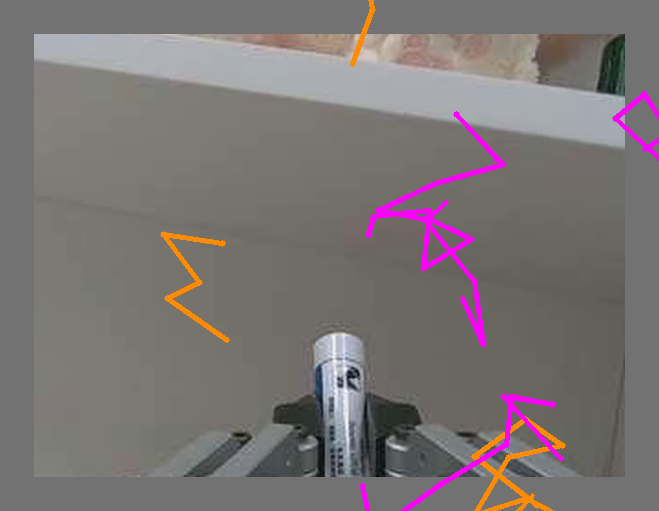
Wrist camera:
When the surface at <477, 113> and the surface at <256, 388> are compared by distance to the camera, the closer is the surface at <477, 113>.
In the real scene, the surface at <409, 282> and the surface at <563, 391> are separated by 11.4 centimeters, point to point.
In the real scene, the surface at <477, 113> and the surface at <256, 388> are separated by 28.5 centimeters, point to point.
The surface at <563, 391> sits 44.0 centimeters from the camera.
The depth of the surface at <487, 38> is 25.4 centimeters.
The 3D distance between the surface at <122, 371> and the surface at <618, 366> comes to 31.4 centimeters.
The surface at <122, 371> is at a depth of 47.2 centimeters.
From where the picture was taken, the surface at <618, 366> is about 43.8 centimeters away.
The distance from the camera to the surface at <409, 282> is 46.1 centimeters.
